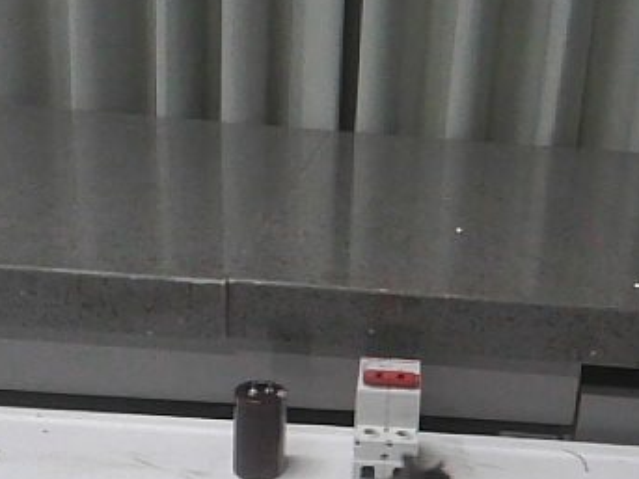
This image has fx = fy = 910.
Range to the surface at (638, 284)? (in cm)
About 60.3 centimeters from the camera.
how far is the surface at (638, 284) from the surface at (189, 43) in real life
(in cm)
~75.3 centimeters
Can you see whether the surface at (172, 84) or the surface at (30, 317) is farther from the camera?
That would be the surface at (172, 84).
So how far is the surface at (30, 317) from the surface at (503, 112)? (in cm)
Around 76.5 centimeters.
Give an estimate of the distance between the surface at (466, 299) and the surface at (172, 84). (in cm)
Estimated: 72.7 centimeters.
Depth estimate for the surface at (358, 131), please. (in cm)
About 118.1 centimeters from the camera.
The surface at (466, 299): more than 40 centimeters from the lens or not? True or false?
True.
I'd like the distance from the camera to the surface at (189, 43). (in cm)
119.4 centimeters or so.
